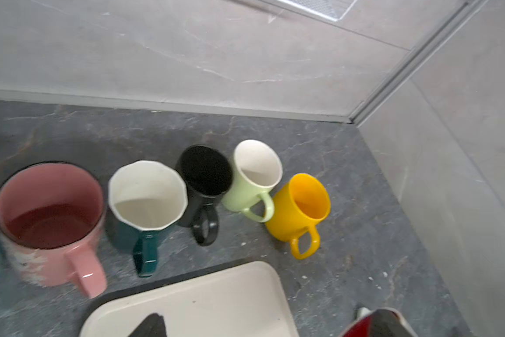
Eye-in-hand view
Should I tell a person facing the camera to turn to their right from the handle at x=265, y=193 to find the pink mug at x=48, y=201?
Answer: yes
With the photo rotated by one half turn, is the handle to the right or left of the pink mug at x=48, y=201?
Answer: left
